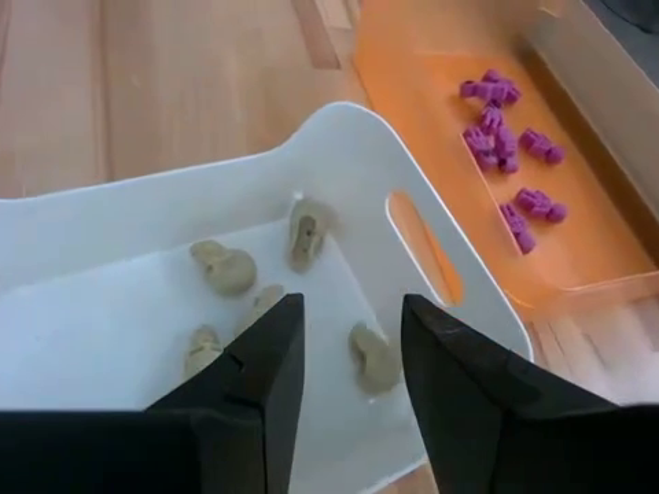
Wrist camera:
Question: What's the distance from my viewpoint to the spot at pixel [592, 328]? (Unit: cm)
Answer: 27.2 cm

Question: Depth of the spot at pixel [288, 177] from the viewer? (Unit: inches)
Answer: 8.6 in

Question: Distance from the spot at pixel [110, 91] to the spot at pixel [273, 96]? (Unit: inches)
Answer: 4.0 in

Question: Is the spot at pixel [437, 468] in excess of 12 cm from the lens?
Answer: No

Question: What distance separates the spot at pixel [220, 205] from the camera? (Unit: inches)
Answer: 8.3 in

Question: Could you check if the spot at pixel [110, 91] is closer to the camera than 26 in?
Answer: Yes

